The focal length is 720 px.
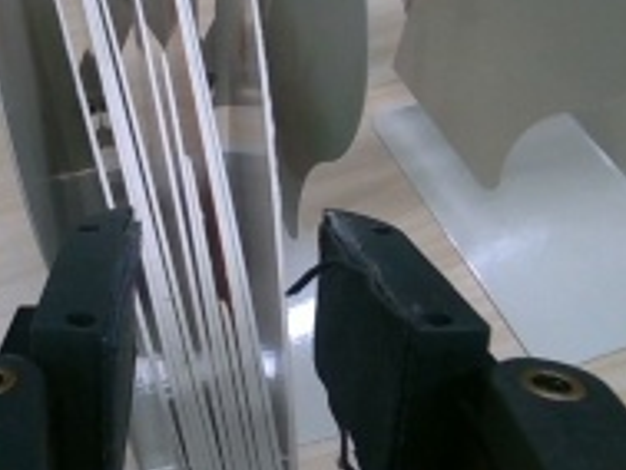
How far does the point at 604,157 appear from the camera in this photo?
33.7 centimetres

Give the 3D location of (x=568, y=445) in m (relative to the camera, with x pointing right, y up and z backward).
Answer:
(0.021, -0.018, -0.067)

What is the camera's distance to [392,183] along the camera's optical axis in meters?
0.318

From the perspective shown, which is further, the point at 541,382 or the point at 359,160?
the point at 359,160

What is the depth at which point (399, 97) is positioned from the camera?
348 mm

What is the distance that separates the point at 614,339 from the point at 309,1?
6.93 inches

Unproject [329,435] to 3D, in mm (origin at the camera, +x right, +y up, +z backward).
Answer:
(5, -68, -248)

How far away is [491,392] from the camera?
76mm

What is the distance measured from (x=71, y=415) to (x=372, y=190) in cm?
25.1

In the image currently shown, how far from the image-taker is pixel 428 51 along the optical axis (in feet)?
0.988

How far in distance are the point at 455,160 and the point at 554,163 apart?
4.1 cm

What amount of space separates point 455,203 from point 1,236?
0.615ft

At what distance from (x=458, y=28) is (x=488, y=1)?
20 mm

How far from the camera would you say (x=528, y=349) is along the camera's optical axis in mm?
277

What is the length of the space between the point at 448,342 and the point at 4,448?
46mm

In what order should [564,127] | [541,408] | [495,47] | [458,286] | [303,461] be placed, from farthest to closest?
[564,127]
[458,286]
[495,47]
[303,461]
[541,408]

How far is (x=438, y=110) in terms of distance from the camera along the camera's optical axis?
1.006ft

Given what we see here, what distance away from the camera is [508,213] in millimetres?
313

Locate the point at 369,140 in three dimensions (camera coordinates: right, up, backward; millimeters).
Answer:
(23, 42, -331)

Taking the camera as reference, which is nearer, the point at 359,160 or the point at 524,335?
the point at 524,335

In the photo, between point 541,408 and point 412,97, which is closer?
point 541,408

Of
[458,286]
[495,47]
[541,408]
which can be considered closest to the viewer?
[541,408]

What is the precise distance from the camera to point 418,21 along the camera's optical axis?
0.301 m
